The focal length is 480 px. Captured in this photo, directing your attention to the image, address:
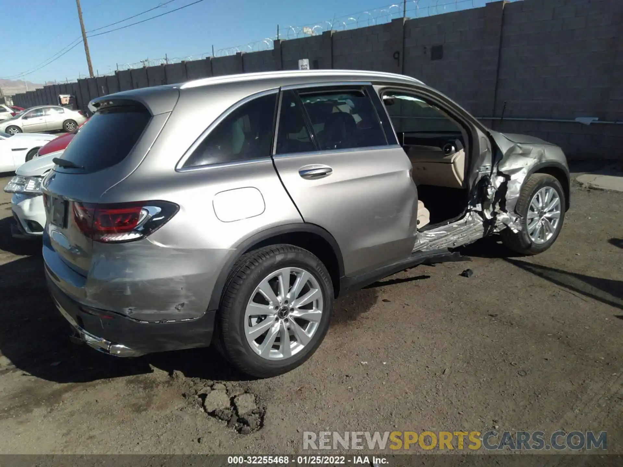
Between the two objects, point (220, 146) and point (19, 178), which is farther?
point (19, 178)

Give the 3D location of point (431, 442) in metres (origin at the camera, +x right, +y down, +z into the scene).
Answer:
(0.64, 1.12, 2.56)

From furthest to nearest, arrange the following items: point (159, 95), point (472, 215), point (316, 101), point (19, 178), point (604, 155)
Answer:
1. point (604, 155)
2. point (19, 178)
3. point (472, 215)
4. point (316, 101)
5. point (159, 95)

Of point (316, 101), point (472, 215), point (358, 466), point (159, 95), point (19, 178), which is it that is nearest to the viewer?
point (358, 466)

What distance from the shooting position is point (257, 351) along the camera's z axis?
9.91 feet

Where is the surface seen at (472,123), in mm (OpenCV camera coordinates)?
(1507, -1028, 4457)

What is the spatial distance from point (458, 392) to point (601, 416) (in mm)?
767

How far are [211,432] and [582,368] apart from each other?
94.5 inches

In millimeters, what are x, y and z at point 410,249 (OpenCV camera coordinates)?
(812, 129, 3900)

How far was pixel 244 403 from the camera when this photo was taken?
292 centimetres

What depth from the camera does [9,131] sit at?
2195 cm

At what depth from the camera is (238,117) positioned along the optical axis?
2980 millimetres

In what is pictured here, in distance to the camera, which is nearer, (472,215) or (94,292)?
(94,292)

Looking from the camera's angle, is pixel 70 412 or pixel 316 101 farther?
pixel 316 101

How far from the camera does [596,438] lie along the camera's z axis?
254 centimetres

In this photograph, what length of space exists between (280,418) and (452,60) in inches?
493

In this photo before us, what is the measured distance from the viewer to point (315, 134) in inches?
131

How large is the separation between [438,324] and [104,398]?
2.46 m

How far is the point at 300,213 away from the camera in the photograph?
119 inches

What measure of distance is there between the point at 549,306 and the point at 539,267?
3.06ft

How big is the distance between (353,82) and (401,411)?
2386 mm

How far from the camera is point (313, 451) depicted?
2537mm

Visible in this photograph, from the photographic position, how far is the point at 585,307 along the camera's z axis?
396cm
